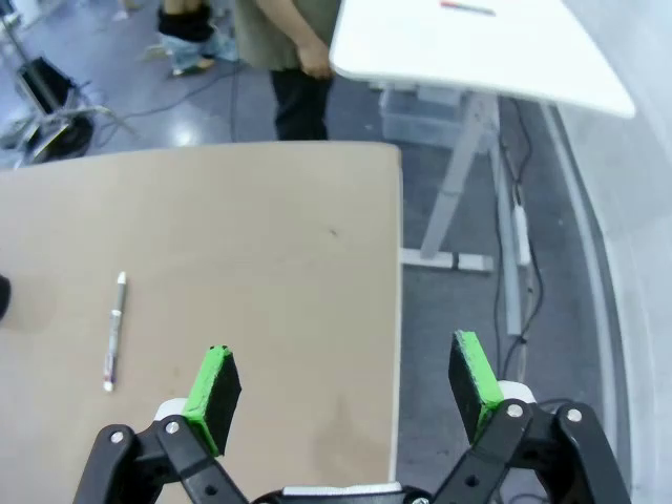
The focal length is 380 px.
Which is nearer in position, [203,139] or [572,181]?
[572,181]

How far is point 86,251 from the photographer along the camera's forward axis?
1.426ft

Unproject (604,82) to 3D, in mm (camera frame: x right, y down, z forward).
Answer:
(526, -349, 559)

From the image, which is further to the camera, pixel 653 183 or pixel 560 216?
pixel 560 216

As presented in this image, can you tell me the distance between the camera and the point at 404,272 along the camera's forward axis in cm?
133.8

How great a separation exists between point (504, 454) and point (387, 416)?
0.910 feet

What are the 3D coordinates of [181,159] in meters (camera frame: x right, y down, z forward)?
(-0.219, -0.141, 0.493)

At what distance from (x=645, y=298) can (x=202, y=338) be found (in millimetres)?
1373

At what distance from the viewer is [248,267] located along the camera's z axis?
411mm

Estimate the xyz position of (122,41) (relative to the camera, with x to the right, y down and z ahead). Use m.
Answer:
(-1.765, -1.795, 2.416)

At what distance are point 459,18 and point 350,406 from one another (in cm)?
74.6

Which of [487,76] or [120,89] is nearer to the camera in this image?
[487,76]

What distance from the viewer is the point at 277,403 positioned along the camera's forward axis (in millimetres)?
343

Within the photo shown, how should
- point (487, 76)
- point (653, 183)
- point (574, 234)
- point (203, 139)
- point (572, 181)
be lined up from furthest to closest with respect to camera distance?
point (203, 139)
point (572, 181)
point (574, 234)
point (653, 183)
point (487, 76)

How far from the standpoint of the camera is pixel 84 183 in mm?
492

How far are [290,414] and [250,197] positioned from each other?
0.257 meters

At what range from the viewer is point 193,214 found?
44.8 cm

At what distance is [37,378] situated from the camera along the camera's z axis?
0.357 meters

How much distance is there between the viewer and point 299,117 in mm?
1094

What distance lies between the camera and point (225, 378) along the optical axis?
0.387 ft

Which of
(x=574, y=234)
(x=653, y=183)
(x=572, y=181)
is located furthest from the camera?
(x=572, y=181)

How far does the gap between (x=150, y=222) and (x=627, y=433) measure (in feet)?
5.079

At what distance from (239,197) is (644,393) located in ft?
4.531
